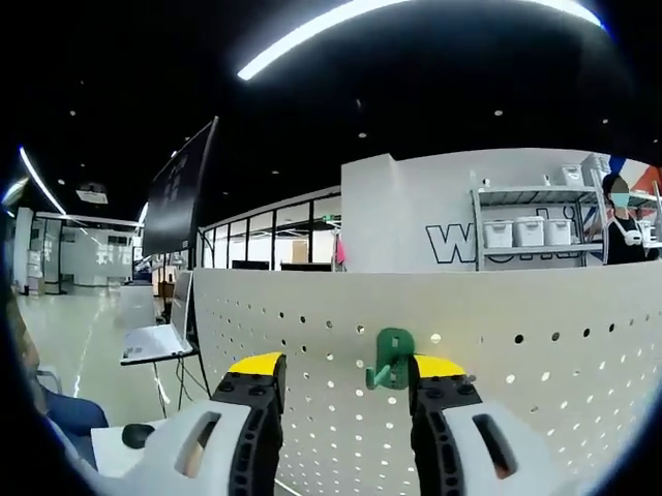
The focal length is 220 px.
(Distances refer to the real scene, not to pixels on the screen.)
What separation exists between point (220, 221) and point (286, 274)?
608.6 centimetres

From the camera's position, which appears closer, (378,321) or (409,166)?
(378,321)

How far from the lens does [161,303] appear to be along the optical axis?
293.2 centimetres

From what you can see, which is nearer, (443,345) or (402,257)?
(443,345)

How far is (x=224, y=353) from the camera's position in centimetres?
24.9

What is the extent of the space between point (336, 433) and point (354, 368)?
0.260 ft

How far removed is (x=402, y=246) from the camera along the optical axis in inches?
103.14

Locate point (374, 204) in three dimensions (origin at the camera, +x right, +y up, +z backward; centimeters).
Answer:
(40.5, 63.3, -270.1)

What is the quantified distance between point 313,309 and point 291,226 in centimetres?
430.2

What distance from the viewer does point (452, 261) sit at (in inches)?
90.89

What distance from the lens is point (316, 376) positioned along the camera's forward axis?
160mm

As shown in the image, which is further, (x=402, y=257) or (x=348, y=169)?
(x=348, y=169)

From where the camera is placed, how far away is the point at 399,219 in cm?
261.4

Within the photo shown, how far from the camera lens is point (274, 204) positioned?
14.717 feet

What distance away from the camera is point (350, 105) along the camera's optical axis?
1997 mm

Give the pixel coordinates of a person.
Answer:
(626, 222)

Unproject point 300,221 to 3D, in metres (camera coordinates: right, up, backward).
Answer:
(-0.826, 0.634, -4.187)

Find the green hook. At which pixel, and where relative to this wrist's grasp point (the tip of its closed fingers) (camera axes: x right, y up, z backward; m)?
(392,359), offset (0.021, -0.012, 0.001)

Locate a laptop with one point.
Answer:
(155, 342)

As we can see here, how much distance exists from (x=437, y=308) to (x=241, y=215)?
551.6 centimetres
